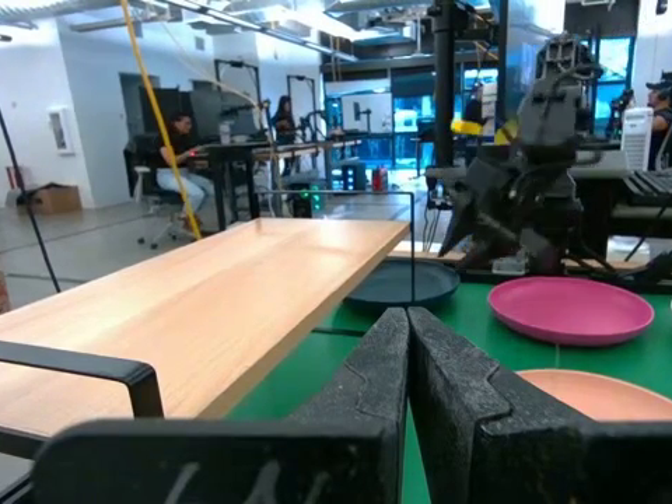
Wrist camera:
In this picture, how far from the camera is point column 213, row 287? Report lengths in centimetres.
About 36cm

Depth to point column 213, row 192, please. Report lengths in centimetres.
About 431cm

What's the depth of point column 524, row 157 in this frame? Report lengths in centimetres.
About 53cm

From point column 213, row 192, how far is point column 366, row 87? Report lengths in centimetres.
About 203cm

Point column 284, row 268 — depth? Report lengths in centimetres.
About 39cm

